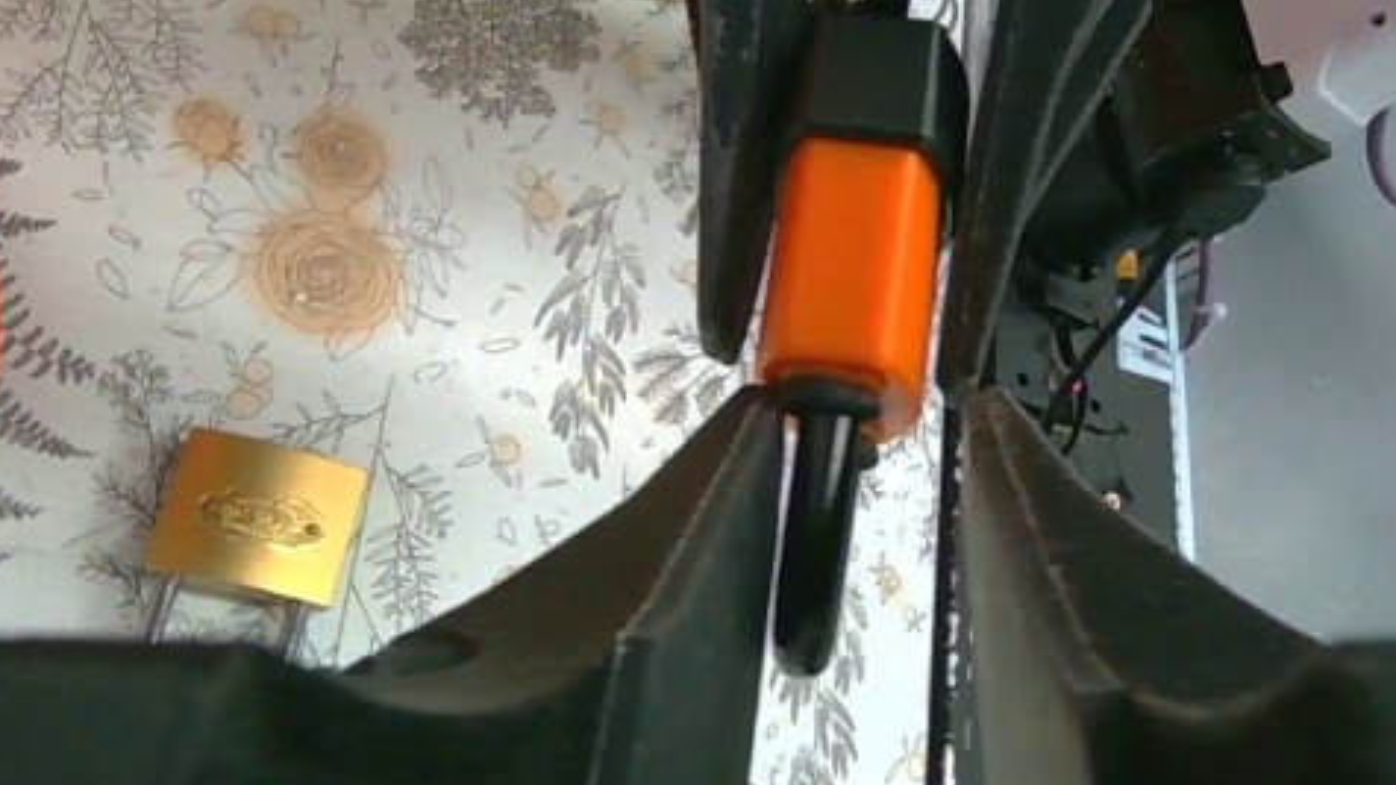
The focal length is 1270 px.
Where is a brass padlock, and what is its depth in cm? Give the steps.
Location: (265, 498)
Opposite edges: (153, 526), (341, 573)
Size in the image = √((341 − 153)² + (573 − 526)²) = 194 px
True size ≈ 4.8 cm
Depth = focal length × true size ÷ size in the image = 1270 × 4.8 ÷ 194 = 31.4 cm
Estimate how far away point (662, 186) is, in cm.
47.4
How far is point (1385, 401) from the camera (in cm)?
68.3
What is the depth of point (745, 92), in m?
0.147
